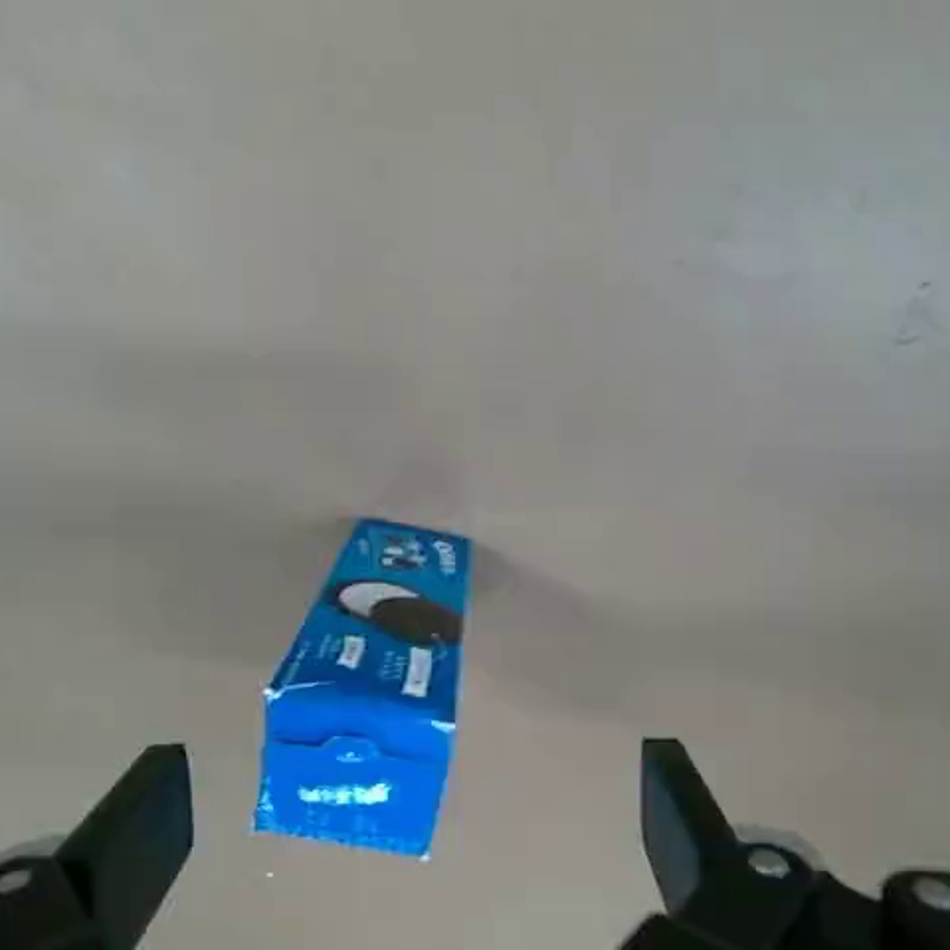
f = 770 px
Find the true width of the blue pack. Measure in centimetres. Answer: roughly 6.0 cm
How far away from the viewer does the blue pack sit (centimetres)? Answer: roughly 25.0 cm
